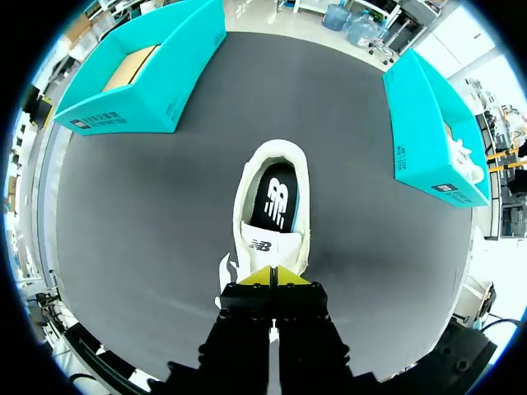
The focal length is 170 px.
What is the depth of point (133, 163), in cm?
23.4
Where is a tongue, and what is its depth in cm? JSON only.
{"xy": [273, 248], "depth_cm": 14.2}
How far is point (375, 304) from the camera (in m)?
0.268
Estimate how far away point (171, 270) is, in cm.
23.4
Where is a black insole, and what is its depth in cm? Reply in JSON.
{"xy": [275, 201], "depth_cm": 21.2}
